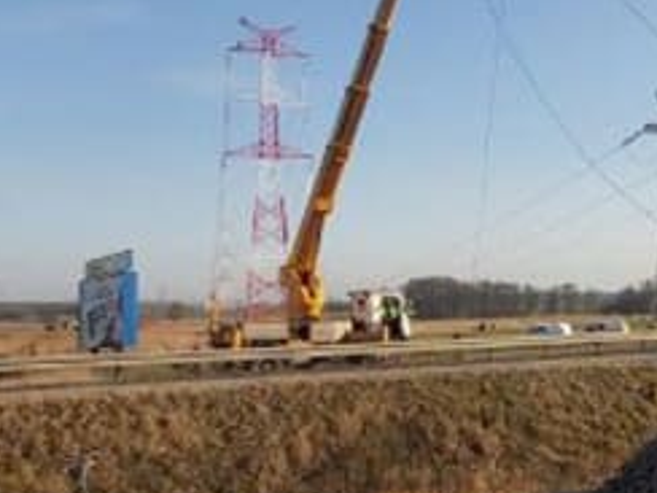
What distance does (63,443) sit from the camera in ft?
52.1

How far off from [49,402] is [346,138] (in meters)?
11.8

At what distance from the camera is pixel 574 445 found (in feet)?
56.6

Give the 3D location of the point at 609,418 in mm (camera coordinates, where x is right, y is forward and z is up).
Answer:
(5153, 18124, -3197)

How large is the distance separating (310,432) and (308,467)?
2.58ft

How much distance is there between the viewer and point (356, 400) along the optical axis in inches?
704

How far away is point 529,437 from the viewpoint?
1737cm

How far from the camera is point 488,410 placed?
17917 mm

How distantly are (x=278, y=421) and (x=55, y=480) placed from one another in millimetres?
3428

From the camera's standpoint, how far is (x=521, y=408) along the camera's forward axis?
1813 centimetres

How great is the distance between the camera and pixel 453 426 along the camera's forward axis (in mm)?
17319

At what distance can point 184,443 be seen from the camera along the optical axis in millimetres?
16223

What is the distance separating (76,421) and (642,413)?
9587 mm

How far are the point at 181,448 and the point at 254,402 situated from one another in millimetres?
1758

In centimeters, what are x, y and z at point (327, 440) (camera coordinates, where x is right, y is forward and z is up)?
(6, 1667, -309)

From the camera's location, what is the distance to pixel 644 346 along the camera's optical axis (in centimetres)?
2813

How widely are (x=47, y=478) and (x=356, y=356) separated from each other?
10650mm

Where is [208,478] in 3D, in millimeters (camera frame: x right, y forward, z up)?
(-1616, 15668, -3381)
